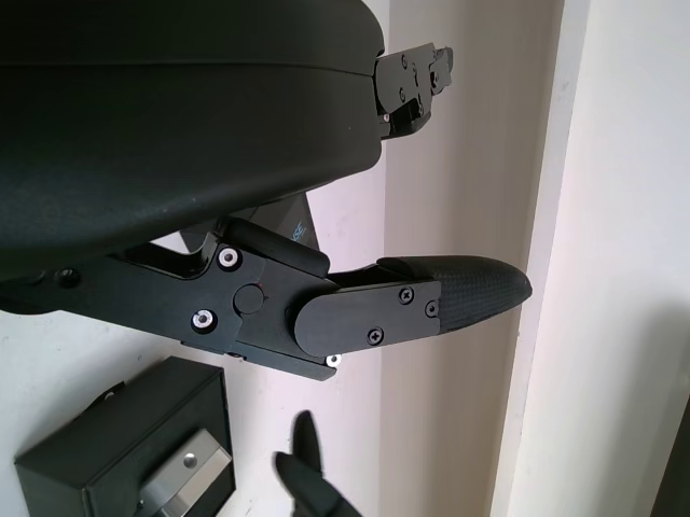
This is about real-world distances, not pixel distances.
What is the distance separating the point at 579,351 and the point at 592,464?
0.189m

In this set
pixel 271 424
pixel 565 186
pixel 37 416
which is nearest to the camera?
pixel 37 416

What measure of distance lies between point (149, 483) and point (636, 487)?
0.707m

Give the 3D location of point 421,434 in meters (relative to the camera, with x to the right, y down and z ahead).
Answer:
(0.115, 0.276, 0.643)

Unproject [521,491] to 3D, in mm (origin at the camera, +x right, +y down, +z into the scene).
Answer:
(267, 361, 636)

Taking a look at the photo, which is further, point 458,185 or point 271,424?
point 458,185

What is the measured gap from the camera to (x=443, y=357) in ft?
1.943

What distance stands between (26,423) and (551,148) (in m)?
0.488

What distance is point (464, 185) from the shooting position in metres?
0.517

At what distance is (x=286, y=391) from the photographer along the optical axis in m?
0.354

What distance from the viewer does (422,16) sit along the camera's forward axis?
0.470 m

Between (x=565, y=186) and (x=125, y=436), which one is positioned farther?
(x=565, y=186)

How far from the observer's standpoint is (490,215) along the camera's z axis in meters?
0.521

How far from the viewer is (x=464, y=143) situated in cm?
50.2

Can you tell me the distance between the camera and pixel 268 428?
0.332 m

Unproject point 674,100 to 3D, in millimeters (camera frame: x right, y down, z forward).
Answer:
(352, -165, 449)

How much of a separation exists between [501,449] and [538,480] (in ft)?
0.398

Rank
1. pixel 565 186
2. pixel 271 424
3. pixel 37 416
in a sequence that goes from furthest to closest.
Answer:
1. pixel 565 186
2. pixel 271 424
3. pixel 37 416

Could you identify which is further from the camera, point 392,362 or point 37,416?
point 392,362

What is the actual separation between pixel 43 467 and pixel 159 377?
0.058 meters

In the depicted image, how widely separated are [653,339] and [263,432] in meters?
0.501

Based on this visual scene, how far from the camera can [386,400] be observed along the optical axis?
638mm

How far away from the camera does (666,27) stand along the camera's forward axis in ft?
1.416
